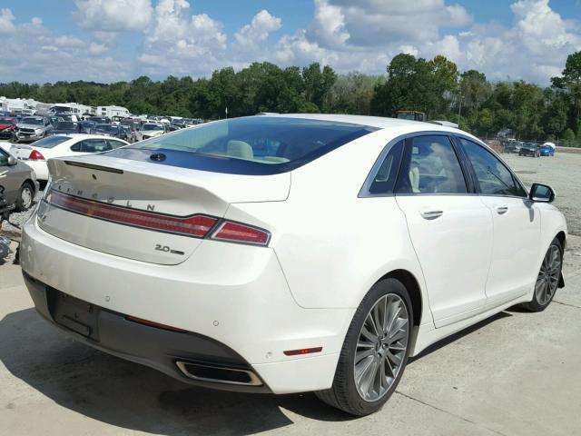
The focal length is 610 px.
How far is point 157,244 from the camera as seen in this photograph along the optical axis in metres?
2.85

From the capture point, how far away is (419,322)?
3750mm

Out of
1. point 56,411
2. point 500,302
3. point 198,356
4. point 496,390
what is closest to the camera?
point 198,356

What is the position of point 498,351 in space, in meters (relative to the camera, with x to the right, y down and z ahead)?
(1.60, 1.03, 4.68)

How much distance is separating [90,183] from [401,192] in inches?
70.1

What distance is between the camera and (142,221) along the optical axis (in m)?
2.91

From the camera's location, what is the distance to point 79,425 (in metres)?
3.15

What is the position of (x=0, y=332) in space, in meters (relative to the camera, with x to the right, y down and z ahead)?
(-2.11, 0.84, 4.43)

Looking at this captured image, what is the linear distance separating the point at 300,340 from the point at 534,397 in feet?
6.19

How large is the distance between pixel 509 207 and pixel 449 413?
1843 millimetres

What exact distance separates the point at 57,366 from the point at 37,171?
12706mm

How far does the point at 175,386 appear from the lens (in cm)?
372

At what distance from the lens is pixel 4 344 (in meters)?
4.21

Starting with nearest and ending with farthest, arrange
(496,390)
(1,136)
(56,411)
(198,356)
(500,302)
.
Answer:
1. (198,356)
2. (56,411)
3. (496,390)
4. (500,302)
5. (1,136)

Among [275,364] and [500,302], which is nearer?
[275,364]

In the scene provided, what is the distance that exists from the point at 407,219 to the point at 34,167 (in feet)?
45.6

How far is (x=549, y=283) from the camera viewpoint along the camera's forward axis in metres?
5.81

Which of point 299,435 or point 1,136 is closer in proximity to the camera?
point 299,435

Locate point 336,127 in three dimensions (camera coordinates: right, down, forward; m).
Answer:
(0.29, -0.58, 3.90)

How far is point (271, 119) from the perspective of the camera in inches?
172

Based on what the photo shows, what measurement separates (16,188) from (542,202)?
29.4 ft

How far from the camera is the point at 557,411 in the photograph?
3.71m

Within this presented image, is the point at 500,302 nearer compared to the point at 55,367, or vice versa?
the point at 55,367
